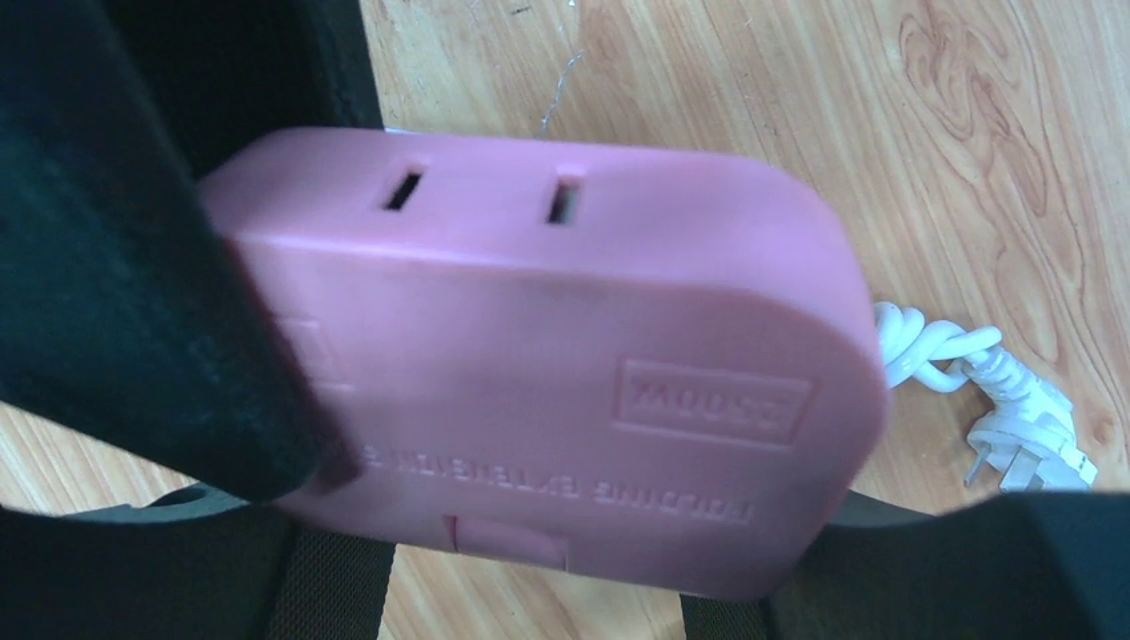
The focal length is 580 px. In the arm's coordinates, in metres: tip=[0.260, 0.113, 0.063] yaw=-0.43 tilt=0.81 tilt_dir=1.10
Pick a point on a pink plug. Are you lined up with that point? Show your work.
Pink plug: pixel (574, 320)
Where the gripper would land if lowered vertically: (537, 392)
Error right in the image ≈ 0.002 m
Error up in the image ≈ 0.026 m
Image right, in the arm's axes = (cos(yaw), sin(yaw)) = (cos(-0.43), sin(-0.43)) = (0.909, -0.417)
Image up, in the arm's axes = (-sin(yaw), cos(yaw)) = (0.417, 0.909)
Move = error right × image right + error up × image up = 0.002 × (0.909, -0.417) + 0.026 × (0.417, 0.909) = (0.013, 0.023) m
Goal = tip + move = (0.260, 0.113) + (0.013, 0.023) = (0.273, 0.136) m
Distance to move = √(0.013² + 0.023²) = 0.026 m
Lined up (within 0.02 m)? 0.026 ≥ 0.02, so no
